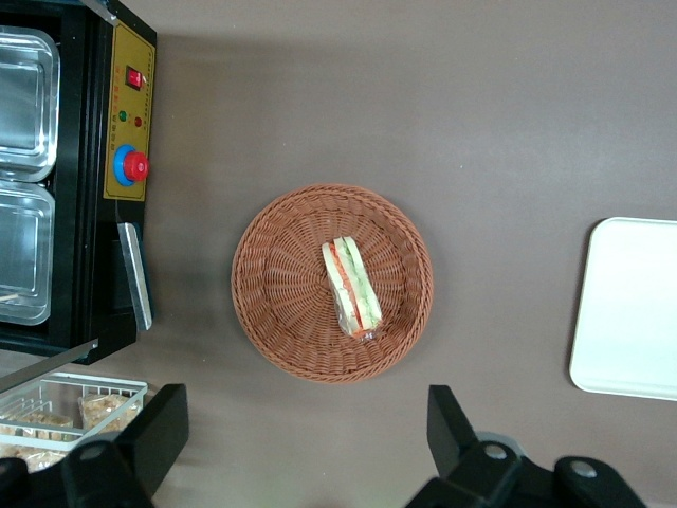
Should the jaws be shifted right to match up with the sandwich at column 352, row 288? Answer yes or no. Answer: yes
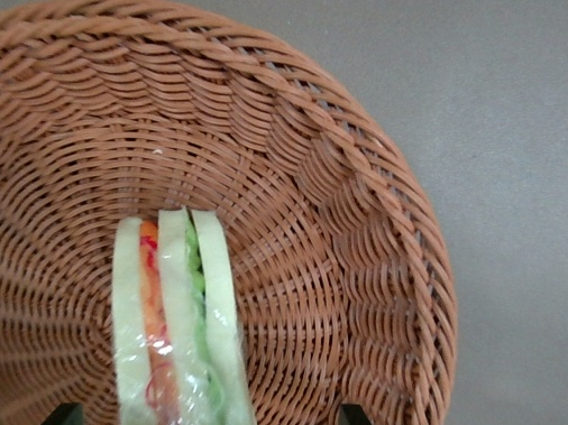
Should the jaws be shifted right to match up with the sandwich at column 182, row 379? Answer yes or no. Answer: no
